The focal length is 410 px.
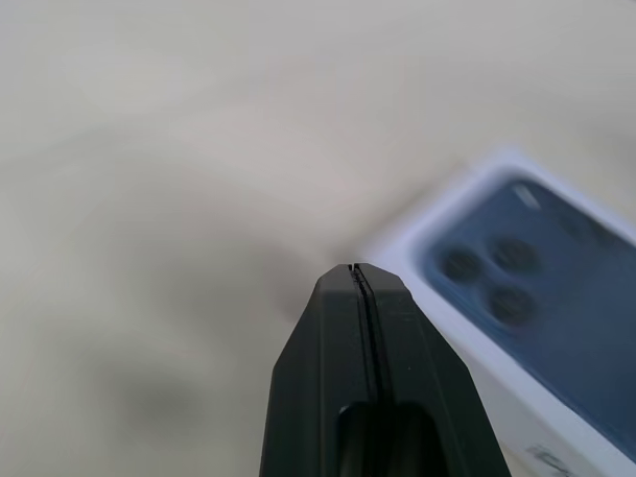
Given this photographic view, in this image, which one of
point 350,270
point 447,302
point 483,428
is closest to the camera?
point 483,428

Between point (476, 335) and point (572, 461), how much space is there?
37 mm

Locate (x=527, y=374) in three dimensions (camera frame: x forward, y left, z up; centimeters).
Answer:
(11.1, -5.7, -3.7)

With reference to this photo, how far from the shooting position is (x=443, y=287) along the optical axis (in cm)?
12.3

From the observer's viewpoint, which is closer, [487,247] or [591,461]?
[591,461]

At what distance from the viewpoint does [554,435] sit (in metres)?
0.10

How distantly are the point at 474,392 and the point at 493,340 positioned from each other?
6.0 centimetres

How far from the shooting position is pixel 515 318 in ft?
0.39

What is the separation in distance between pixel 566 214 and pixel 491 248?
4.1 centimetres

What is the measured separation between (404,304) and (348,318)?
11 millimetres

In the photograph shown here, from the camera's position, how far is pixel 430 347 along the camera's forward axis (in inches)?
2.60

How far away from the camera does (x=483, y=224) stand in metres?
0.14

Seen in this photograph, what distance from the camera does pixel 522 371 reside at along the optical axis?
11.1 cm

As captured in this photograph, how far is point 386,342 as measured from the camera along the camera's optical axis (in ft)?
0.21

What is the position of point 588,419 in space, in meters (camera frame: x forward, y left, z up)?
(0.106, -0.071, -0.047)

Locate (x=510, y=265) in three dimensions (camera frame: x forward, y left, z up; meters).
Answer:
(0.130, -0.061, -0.009)

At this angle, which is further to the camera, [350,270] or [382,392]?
[350,270]

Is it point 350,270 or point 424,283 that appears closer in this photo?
point 350,270

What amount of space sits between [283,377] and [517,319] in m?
0.09

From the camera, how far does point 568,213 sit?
0.497 ft

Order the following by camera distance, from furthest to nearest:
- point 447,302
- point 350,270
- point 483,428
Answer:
point 447,302
point 350,270
point 483,428

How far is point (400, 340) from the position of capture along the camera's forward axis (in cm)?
6.5

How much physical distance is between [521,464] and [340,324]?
80mm
